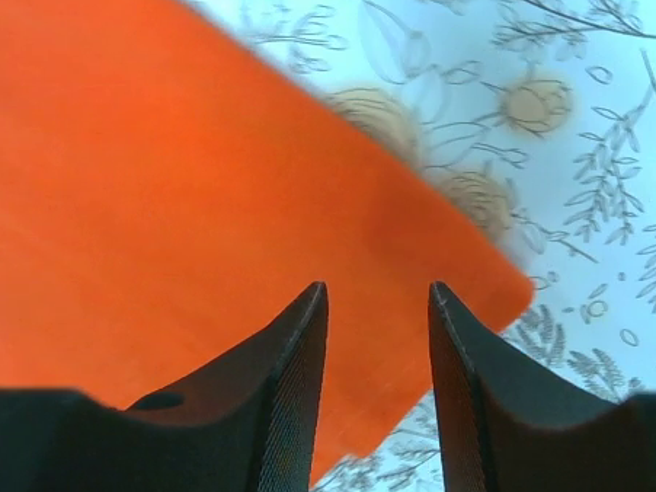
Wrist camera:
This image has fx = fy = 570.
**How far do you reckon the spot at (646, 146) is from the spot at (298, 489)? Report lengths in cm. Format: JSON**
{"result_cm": 14.0}

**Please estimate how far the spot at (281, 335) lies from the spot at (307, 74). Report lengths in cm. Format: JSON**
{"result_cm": 9.9}

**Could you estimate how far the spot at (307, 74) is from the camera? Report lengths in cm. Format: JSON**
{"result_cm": 17.7}

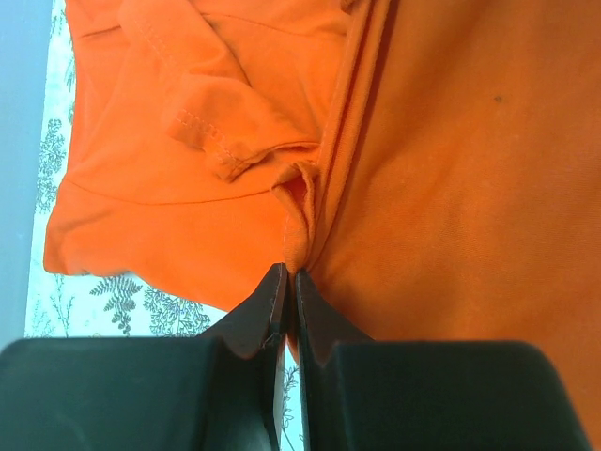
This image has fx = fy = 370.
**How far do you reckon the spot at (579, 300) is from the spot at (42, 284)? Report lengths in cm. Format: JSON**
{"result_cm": 36.2}

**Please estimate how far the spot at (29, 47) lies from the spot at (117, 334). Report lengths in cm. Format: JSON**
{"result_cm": 27.5}

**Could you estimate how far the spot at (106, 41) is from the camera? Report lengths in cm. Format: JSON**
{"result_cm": 24.2}

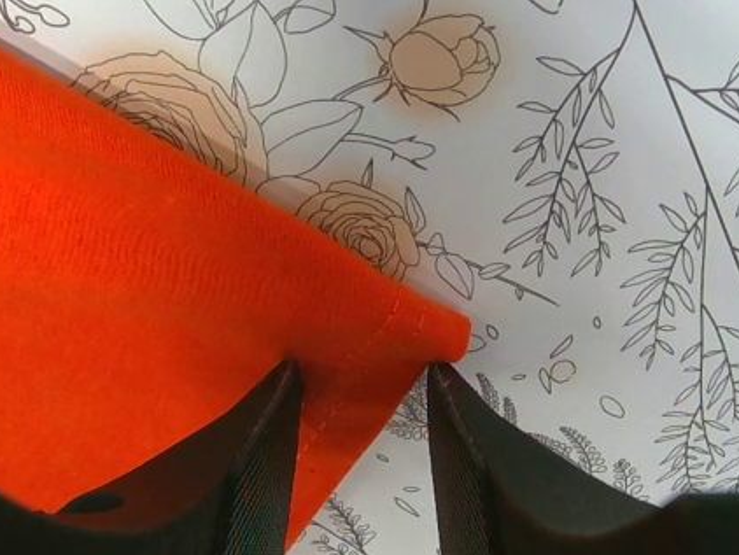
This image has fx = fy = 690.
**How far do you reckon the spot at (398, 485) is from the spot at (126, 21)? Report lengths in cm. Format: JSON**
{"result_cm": 12.0}

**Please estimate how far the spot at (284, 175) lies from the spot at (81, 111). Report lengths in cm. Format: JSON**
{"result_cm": 3.8}

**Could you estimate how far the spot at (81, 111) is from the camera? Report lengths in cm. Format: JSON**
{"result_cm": 12.4}

